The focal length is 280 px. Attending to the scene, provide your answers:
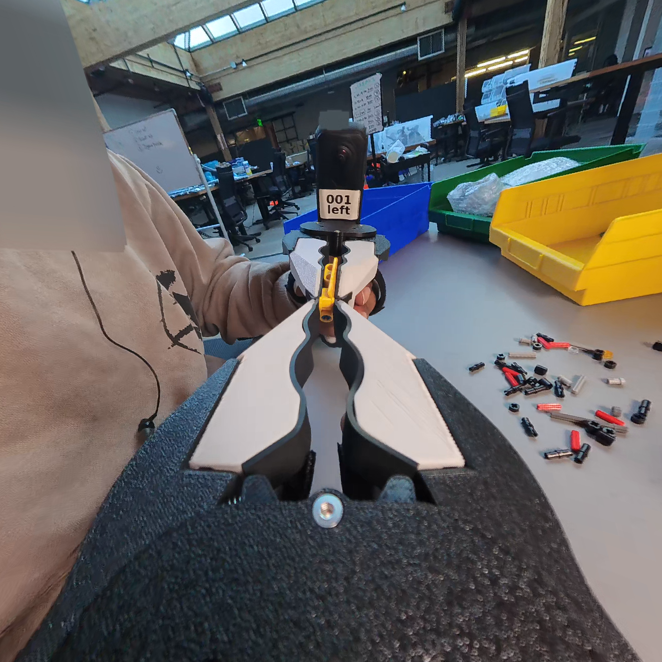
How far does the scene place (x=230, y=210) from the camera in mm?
3569

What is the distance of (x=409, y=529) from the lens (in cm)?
4.9

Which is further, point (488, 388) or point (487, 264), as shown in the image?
point (487, 264)

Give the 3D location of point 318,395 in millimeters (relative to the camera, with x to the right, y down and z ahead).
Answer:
(-13, 69, 296)

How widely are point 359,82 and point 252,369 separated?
2532 mm

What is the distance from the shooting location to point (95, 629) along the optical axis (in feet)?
0.13

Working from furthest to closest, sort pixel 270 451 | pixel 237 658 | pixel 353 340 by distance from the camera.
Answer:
pixel 353 340, pixel 270 451, pixel 237 658

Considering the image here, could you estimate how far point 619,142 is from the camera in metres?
2.40

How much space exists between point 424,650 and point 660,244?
16.12 inches

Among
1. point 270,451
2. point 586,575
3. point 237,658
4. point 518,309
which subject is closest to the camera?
point 237,658

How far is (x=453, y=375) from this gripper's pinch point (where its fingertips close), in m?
0.18

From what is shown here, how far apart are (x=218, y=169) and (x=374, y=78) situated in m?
2.21

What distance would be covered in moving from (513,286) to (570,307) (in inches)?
2.96

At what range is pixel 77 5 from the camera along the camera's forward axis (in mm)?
3785

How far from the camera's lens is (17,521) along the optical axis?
0.16 metres

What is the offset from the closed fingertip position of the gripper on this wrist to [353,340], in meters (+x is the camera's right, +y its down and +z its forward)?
(0.009, 0.018, -0.048)

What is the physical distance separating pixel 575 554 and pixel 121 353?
337 mm

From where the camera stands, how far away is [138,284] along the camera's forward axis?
26.4 centimetres

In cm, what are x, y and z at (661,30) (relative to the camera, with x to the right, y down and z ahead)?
(439.7, -399.7, 369.9)

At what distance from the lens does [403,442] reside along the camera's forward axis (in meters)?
0.07

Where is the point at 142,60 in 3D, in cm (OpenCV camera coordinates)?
(-331.4, -476.3, 488.4)

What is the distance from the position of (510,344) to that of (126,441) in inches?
14.53

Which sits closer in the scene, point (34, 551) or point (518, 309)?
point (34, 551)

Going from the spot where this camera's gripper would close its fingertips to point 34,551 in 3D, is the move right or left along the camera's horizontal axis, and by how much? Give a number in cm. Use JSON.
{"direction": "left", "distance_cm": 17.3}

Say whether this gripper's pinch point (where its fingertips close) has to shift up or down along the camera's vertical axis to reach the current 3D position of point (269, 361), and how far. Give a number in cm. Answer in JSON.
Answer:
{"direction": "down", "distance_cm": 2.5}

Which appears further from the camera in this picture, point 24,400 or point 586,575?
point 24,400

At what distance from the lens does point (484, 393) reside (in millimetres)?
253
